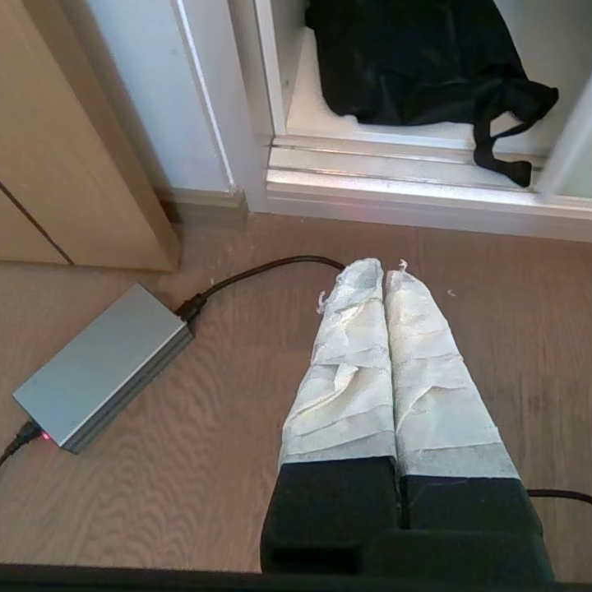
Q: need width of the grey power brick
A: 113 mm
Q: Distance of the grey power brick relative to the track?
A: 496 mm
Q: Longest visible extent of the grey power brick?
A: 219 mm
